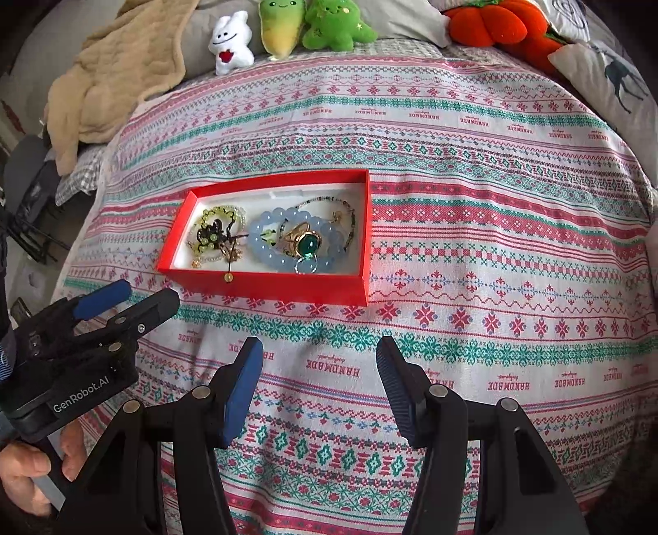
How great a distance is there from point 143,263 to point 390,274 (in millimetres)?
286

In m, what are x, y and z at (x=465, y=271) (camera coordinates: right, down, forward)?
(0.113, 0.002, 0.188)

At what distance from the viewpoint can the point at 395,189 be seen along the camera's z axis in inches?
9.43

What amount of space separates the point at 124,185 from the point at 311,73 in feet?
1.364

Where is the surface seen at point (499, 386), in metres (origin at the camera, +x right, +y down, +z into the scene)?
(0.133, 0.090, 0.147)

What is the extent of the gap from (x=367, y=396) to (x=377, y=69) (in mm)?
434

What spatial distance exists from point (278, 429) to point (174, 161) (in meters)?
0.389

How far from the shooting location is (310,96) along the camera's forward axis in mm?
315

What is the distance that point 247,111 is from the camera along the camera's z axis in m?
0.349

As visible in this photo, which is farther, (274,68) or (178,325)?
(274,68)

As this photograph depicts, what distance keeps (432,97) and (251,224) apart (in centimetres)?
30.2

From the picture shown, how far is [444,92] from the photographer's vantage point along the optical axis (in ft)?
0.891

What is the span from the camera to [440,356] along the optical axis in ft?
0.550

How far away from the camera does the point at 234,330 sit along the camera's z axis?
0.203 metres

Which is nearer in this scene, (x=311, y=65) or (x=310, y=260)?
(x=310, y=260)

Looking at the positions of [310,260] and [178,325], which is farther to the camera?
[178,325]

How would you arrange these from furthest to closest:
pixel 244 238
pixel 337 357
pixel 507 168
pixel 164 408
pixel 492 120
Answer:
1. pixel 492 120
2. pixel 507 168
3. pixel 244 238
4. pixel 337 357
5. pixel 164 408

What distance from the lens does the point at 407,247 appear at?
21.3cm

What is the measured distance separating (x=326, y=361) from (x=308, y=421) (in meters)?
0.049

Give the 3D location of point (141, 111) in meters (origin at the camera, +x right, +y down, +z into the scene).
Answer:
(-0.489, -0.424, 0.434)

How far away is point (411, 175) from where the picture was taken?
236mm

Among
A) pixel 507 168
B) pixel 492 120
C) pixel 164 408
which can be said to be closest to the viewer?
pixel 164 408

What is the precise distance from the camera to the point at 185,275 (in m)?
0.191
